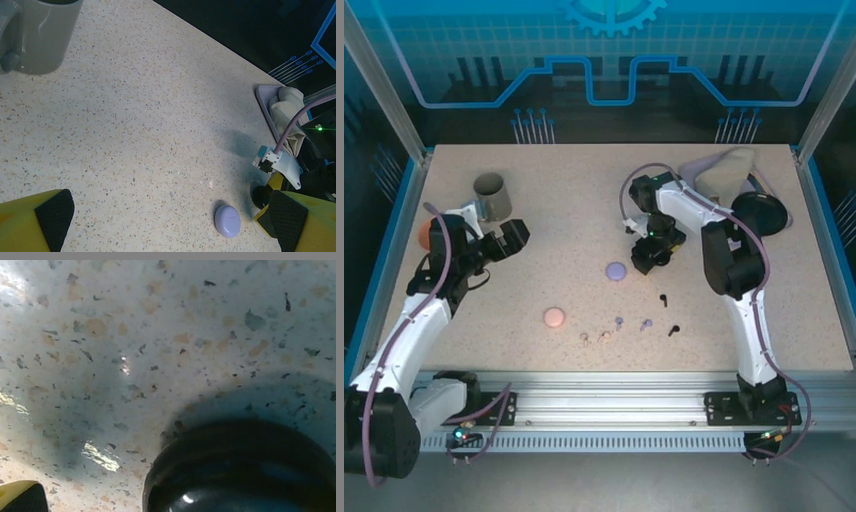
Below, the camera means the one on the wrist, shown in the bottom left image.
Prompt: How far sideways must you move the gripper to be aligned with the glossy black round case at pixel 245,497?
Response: right: 1.2 cm

